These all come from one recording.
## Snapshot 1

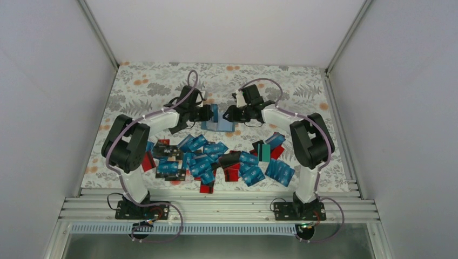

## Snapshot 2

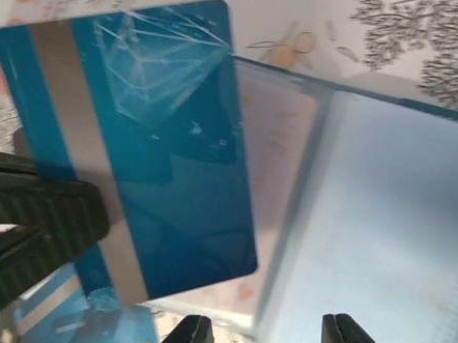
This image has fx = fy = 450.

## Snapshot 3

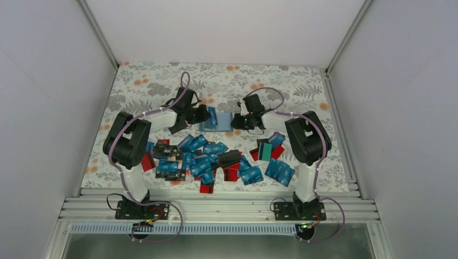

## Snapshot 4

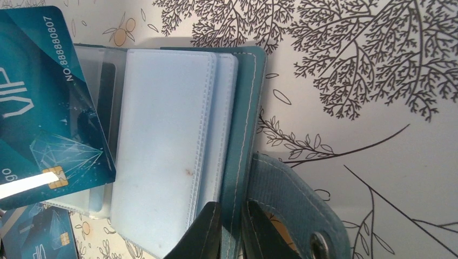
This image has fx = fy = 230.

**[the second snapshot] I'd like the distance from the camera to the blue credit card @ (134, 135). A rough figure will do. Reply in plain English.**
11cm from the camera.

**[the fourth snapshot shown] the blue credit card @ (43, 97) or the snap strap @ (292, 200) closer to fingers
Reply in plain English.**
The snap strap is nearer.

